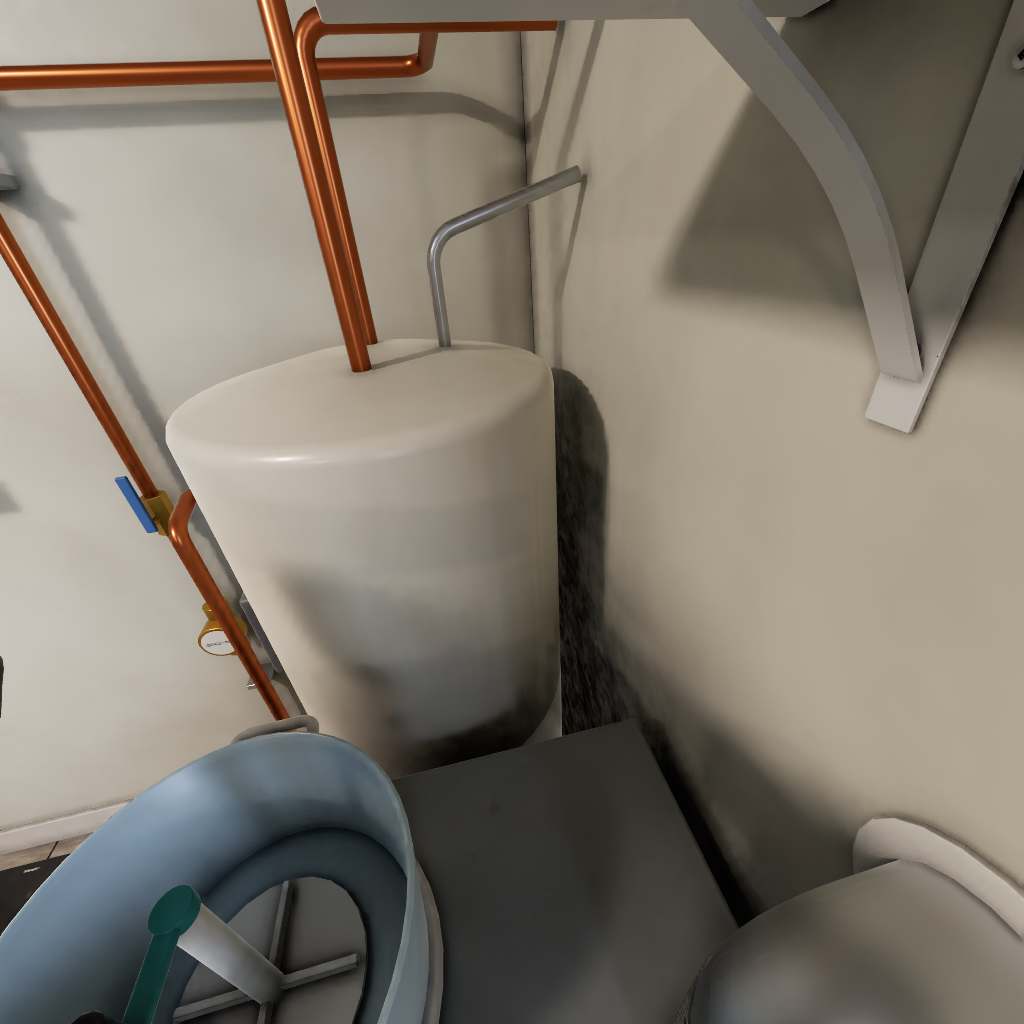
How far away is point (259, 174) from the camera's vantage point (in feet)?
2.171

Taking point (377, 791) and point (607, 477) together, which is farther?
point (607, 477)

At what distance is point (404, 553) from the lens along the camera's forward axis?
1.458 ft

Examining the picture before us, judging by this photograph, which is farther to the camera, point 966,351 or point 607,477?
point 607,477

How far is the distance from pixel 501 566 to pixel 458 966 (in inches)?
14.29

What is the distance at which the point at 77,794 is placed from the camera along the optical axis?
1.227 metres

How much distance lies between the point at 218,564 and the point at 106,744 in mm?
676

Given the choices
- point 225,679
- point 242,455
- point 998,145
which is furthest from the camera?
point 225,679

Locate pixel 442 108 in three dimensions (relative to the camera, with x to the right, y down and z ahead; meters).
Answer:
(-0.105, -0.609, 0.668)

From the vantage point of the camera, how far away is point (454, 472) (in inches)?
16.74

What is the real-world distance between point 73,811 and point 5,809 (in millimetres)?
146

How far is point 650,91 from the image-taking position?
0.367 m

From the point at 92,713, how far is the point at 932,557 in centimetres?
159.9

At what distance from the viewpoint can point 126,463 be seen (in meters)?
0.769

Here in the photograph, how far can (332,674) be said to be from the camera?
0.538m

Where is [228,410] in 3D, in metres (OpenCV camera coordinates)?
(-0.293, -0.105, 0.457)

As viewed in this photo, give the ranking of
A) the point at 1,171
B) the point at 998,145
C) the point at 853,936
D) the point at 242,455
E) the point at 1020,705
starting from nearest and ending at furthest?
the point at 998,145 → the point at 1020,705 → the point at 853,936 → the point at 242,455 → the point at 1,171

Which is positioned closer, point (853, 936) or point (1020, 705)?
point (1020, 705)

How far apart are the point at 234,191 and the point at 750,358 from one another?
78.0cm

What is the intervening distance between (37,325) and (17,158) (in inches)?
8.76

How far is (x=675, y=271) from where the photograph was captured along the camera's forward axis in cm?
37.6

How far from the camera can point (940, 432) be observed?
0.201 m

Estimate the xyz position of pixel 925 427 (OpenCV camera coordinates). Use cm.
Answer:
(19.3, -3.9, 20.6)
